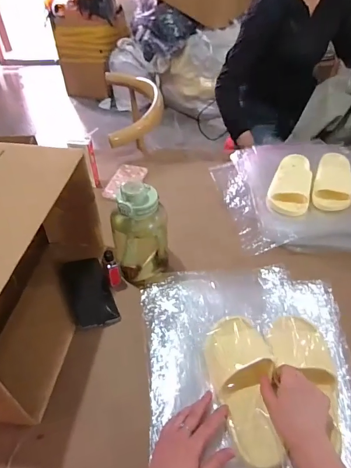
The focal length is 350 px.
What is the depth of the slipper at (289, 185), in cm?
93.1
